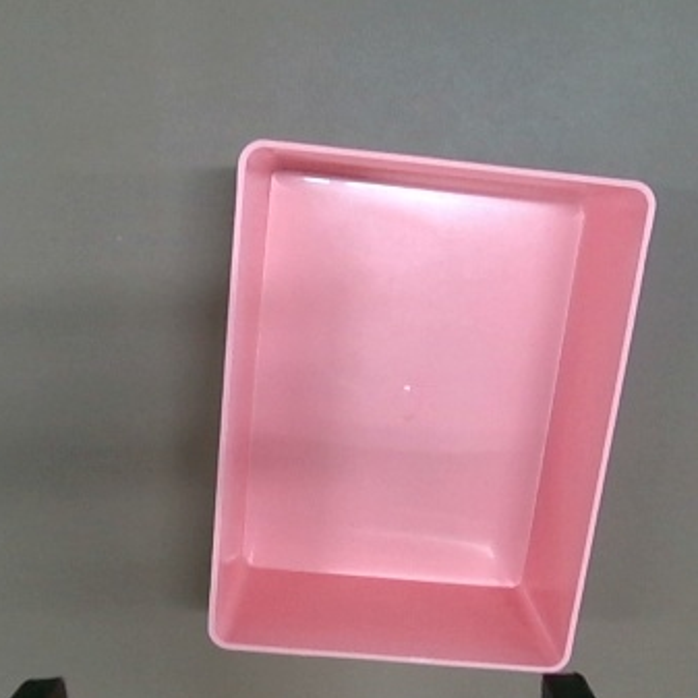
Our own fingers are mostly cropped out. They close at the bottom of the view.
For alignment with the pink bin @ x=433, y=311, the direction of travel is right.
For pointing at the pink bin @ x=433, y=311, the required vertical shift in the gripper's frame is up.
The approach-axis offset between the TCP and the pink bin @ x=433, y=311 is 41.8 centimetres.
